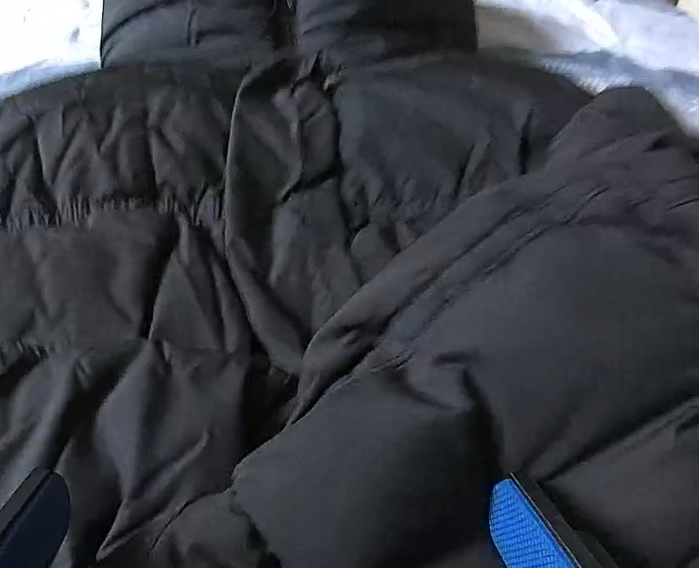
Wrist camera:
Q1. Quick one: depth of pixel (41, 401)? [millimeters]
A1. 141 mm

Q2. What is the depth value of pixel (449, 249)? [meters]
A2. 0.137 m

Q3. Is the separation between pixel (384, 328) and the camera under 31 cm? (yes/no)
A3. yes

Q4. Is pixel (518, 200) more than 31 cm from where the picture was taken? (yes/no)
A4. no

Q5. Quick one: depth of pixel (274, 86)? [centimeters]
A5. 27.3 cm

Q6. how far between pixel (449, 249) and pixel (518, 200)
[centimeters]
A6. 2.9 cm

